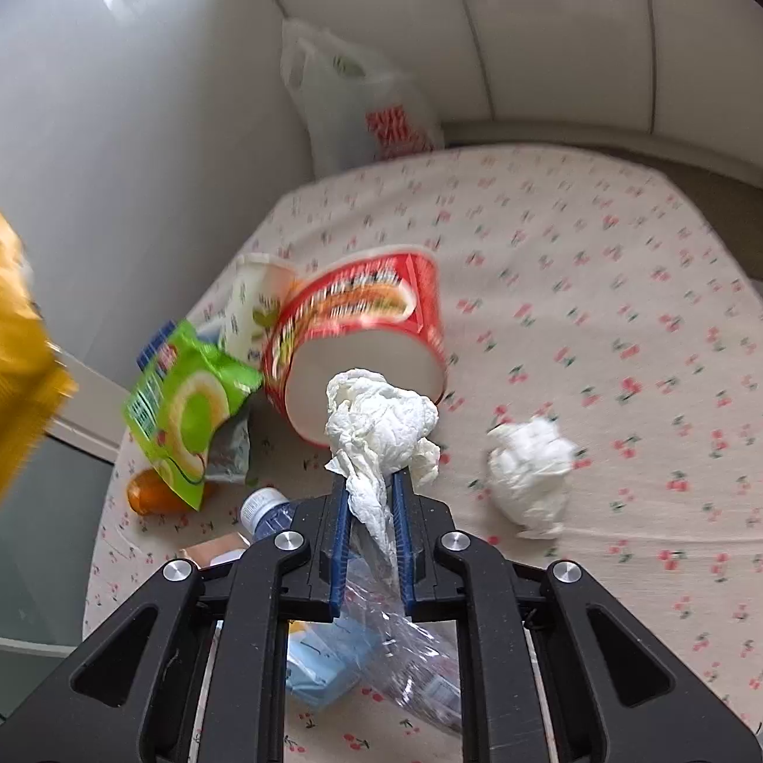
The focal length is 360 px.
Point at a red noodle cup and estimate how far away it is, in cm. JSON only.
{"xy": [363, 329], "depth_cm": 16.2}
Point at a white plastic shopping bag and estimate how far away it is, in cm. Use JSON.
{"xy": [363, 106], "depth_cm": 55.2}
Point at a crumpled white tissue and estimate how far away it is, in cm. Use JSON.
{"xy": [381, 423], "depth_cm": 12.3}
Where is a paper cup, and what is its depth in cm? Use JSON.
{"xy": [252, 306], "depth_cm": 21.3}
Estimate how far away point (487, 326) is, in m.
0.236
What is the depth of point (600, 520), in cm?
15.9
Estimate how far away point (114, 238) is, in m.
0.373
